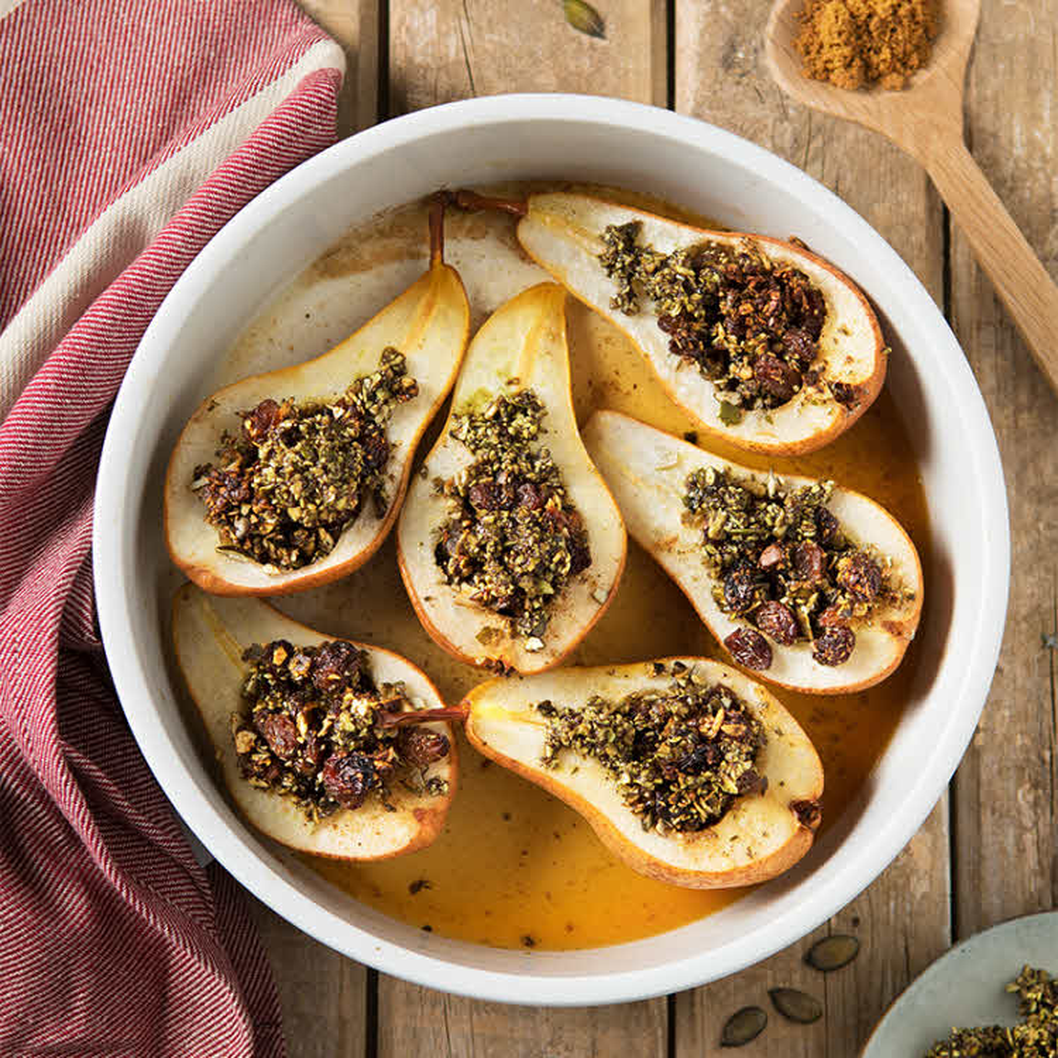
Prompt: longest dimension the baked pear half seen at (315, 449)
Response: 11.7 cm

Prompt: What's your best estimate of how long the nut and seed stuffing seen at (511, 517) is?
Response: 7.4 cm

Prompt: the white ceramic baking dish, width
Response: 26.9 cm

